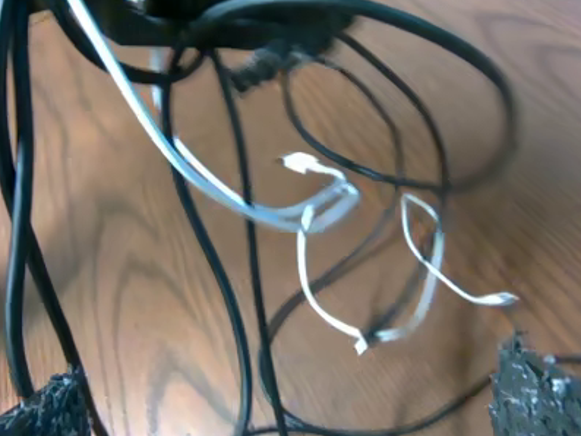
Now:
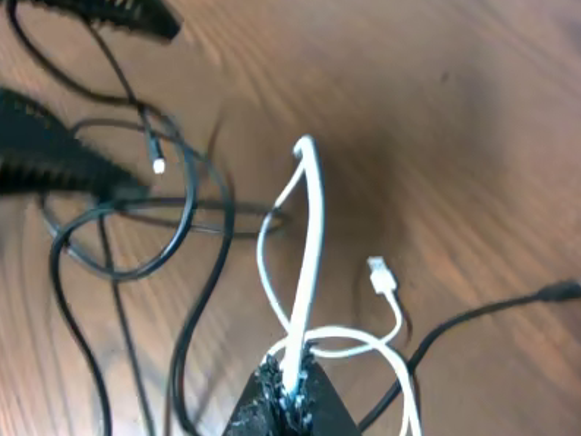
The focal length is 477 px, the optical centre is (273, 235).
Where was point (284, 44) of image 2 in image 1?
[352, 99]
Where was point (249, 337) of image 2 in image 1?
[302, 369]
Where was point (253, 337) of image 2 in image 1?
[306, 369]
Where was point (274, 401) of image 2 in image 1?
on the gripper
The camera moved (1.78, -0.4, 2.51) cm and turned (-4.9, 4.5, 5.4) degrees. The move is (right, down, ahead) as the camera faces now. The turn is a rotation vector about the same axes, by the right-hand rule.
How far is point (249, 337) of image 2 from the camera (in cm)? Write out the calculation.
Match in image 1: (302, 369)
Lens distortion: small
Without the rotation = (302, 369) rotated by (4.9, -4.5, -5.4) degrees = (275, 324)
Parallax in x = 275 - 249 = 26 px
Pixels from centre = 275 - 273 = 2 px
Depth = (focal length · move right - pixels from centre · move ahead) / parallax = (477 · 1.78 - 2 · 2.51) / 26 = (849.06 - 5.02) / 26 = 844.04 / 26 = 32.5 cm
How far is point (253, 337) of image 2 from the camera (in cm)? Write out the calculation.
Match in image 1: (306, 369)
Lens distortion: small
Without the rotation = (306, 369) rotated by (4.9, -4.5, -5.4) degrees = (279, 324)
Parallax in x = 279 - 253 = 26 px
Pixels from centre = 279 - 273 = 6 px
Depth = (focal length · move right - pixels from centre · move ahead) / parallax = (477 · 1.78 - 6 · 2.51) / 26 = (849.06 - 15.06) / 26 = 834 / 26 = 32.1 cm
